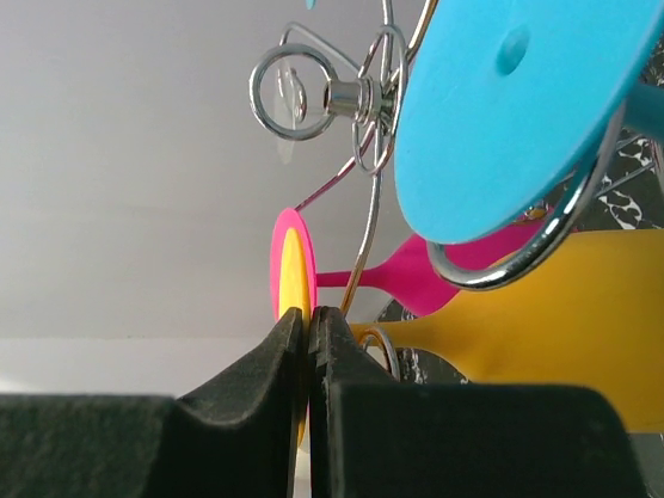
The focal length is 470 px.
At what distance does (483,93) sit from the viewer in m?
0.090

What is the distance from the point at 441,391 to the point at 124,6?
53.2 cm

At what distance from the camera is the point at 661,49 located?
41.5cm

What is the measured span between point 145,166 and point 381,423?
2.145ft

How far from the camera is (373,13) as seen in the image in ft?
1.600

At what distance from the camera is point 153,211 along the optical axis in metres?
0.700

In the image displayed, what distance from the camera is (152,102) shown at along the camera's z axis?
549mm

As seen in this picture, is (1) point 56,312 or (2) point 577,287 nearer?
(2) point 577,287

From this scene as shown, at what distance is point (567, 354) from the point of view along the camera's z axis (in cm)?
15.7

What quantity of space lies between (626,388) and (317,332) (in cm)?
11.1

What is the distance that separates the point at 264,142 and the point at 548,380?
1.702 ft

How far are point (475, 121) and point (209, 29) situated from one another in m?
0.471

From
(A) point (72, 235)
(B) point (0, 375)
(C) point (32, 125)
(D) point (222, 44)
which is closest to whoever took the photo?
(D) point (222, 44)

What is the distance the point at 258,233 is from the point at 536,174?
0.720 m

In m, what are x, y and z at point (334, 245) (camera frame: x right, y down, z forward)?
(0.005, -0.006, 0.819)

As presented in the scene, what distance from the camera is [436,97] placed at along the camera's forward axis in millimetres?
105

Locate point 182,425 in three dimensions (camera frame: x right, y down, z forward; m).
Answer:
(-0.012, 0.014, 0.037)

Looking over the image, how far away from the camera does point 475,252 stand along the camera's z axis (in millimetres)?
254

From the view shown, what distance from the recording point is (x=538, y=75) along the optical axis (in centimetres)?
7.5

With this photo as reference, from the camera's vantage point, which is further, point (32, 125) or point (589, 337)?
point (32, 125)

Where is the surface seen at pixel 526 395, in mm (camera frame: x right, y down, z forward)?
(14, 11, 34)

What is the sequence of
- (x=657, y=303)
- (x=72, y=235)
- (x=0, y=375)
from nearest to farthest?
1. (x=657, y=303)
2. (x=72, y=235)
3. (x=0, y=375)

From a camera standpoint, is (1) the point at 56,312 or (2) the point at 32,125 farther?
(1) the point at 56,312
